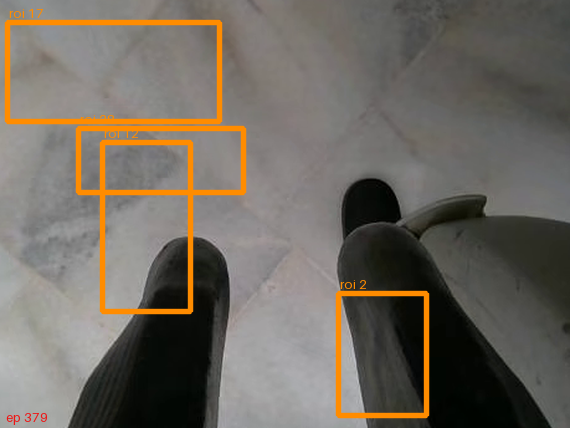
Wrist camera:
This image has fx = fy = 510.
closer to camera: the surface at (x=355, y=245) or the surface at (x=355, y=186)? The surface at (x=355, y=245).
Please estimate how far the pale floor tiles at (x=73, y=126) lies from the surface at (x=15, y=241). Roughly 177 mm.
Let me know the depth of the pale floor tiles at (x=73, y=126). Roughly 636 mm.
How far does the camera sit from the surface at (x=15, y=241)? Roughly 654 mm.
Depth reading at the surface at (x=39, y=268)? Roughly 655 mm.
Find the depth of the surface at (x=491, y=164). Roughly 612 mm.
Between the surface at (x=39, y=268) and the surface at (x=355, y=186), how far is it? Roughly 430 mm.
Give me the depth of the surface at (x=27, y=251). Roughly 654 mm.
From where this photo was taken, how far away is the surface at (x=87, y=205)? Roughly 643 mm.
